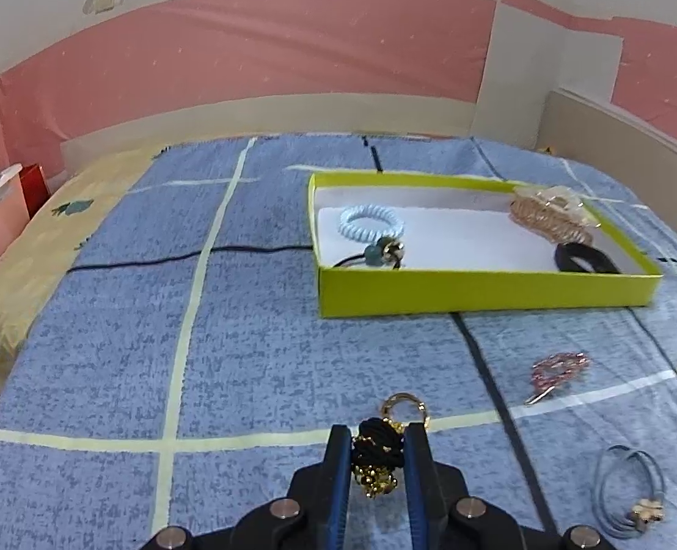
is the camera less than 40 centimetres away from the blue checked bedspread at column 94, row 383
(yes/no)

Yes.

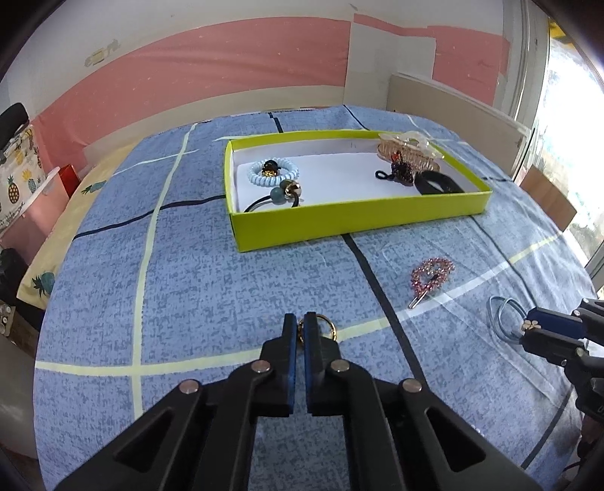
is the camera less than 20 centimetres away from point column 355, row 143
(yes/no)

No.

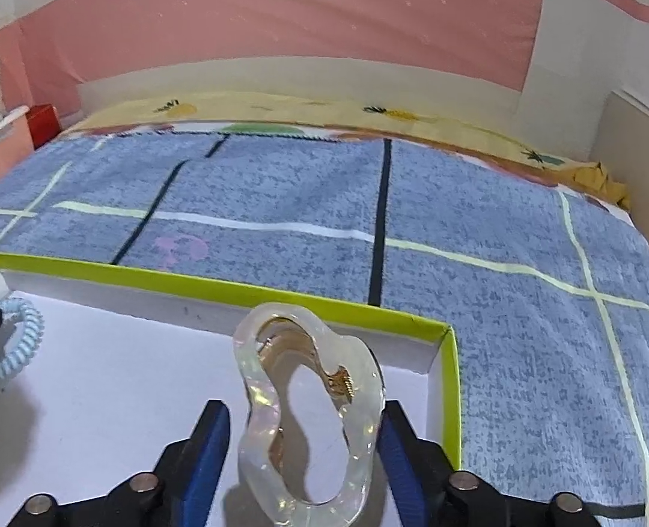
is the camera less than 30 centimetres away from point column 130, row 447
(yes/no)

Yes.

